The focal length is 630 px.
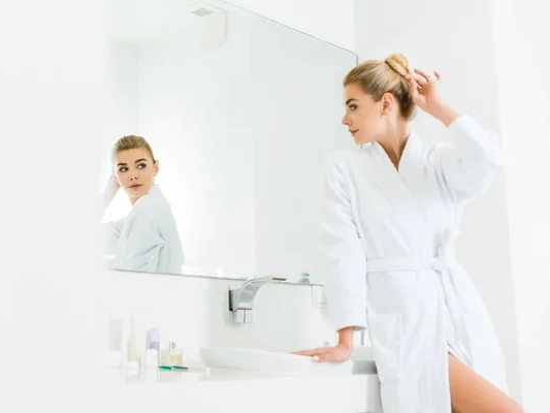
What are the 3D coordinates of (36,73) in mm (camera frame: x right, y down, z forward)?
(-100, -56, 263)

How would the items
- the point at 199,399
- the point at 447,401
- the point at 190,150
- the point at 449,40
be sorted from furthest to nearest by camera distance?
the point at 449,40
the point at 190,150
the point at 447,401
the point at 199,399

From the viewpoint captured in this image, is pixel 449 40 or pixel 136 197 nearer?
pixel 136 197

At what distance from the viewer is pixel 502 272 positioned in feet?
6.81

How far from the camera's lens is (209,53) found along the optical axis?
203 cm

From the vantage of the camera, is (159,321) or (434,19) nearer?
(159,321)

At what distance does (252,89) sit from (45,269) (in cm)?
194

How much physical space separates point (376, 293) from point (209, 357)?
1.62 feet

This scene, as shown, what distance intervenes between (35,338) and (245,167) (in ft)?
5.98

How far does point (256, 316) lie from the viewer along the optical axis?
6.64ft

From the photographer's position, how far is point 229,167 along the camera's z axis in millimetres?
2013

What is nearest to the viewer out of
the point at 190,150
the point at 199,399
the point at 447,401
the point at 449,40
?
the point at 199,399

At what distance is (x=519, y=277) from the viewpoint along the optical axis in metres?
2.07

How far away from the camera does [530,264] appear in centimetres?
213

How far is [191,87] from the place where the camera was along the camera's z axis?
1.96m

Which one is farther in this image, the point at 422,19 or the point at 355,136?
the point at 422,19

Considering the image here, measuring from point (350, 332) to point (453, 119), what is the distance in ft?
2.10

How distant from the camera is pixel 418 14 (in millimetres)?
2445

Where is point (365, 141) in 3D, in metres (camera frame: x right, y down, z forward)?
(0.28, -0.20, 1.96)

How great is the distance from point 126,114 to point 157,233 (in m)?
0.35

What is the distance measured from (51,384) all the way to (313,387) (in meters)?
1.14

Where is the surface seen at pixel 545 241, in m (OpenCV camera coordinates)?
(0.94, 0.12, 2.20)

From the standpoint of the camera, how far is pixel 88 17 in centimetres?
28
